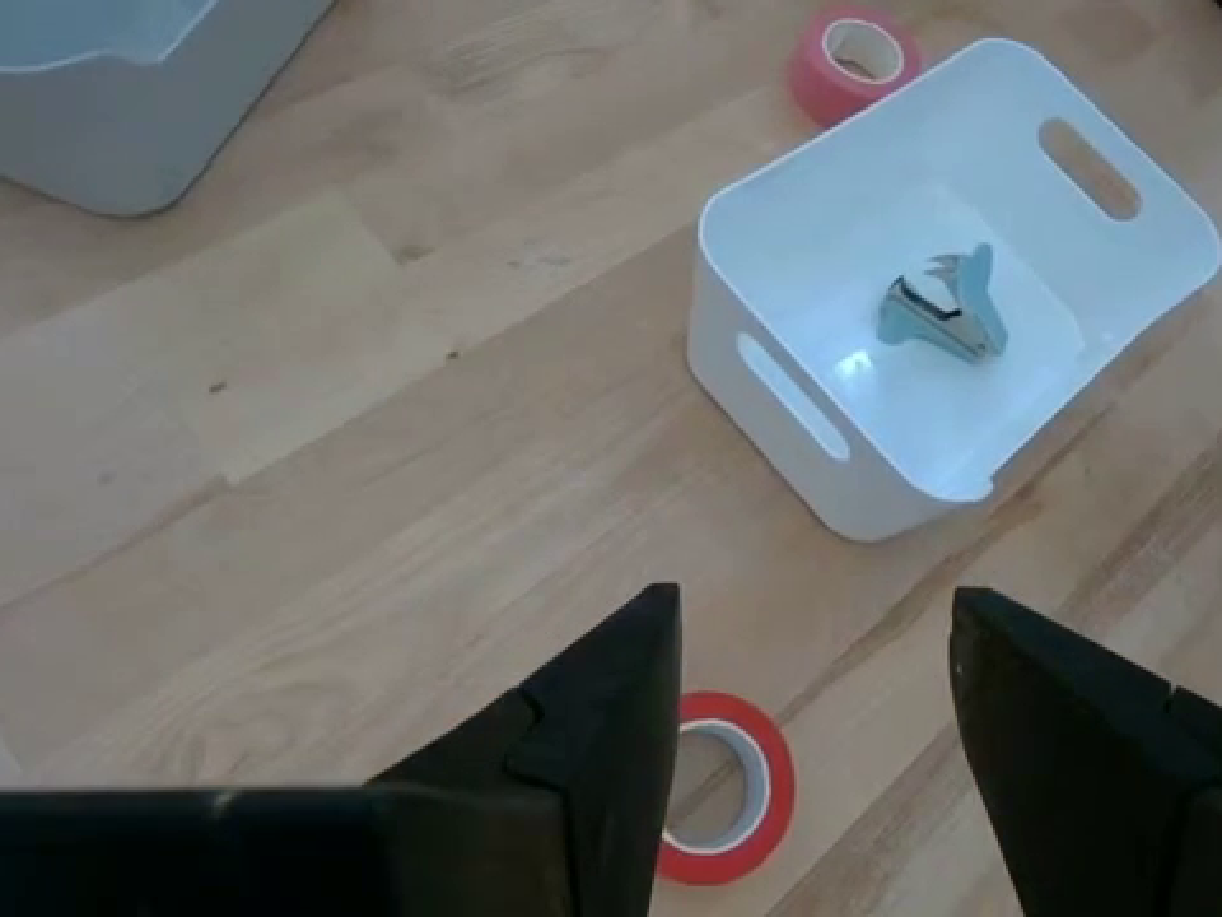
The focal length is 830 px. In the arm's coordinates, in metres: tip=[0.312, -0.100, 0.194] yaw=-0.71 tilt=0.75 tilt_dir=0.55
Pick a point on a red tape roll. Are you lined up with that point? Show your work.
Red tape roll: pixel (714, 714)
Spot straight below the gripper: (609, 713)
Error right in the image ≈ 0.033 m
Error up in the image ≈ -0.001 m
Image right, in the arm's axes = (cos(yaw), sin(yaw)) = (cos(-0.71), sin(-0.71)) = (0.758, -0.652)
Image up, in the arm's axes = (-sin(yaw), cos(yaw)) = (0.652, 0.758)
Move = error right × image right + error up × image up = 0.033 × (0.758, -0.652) + (-0.001) × (0.652, 0.758) = (0.024, -0.022) m
New position = tip + move = (0.312, -0.100) + (0.024, -0.022) = (0.336, -0.122) m
Distance to move = √(0.024² + (-0.022)²) = 0.033 m
Lined up (within 0.02 m)? 0.033 ≥ 0.02, so no
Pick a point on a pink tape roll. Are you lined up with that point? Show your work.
Pink tape roll: pixel (856, 59)
Spot straight below the gripper: (609, 713)
Error right in the image ≈ 0.110 m
Error up in the image ≈ 0.324 m
Image right, in the arm's axes = (cos(yaw), sin(yaw)) = (cos(-0.71), sin(-0.71)) = (0.758, -0.652)
Image up, in the arm's axes = (-sin(yaw), cos(yaw)) = (0.652, 0.758)
Move = error right × image right + error up × image up = 0.110 × (0.758, -0.652) + 0.324 × (0.652, 0.758) = (0.295, 0.174) m
New position = tip + move = (0.312, -0.100) + (0.295, 0.174) = (0.607, 0.074) m
Distance to move = √(0.295² + 0.174²) = 0.342 m
Lined up (within 0.02 m)? 0.342 ≥ 0.02, so no
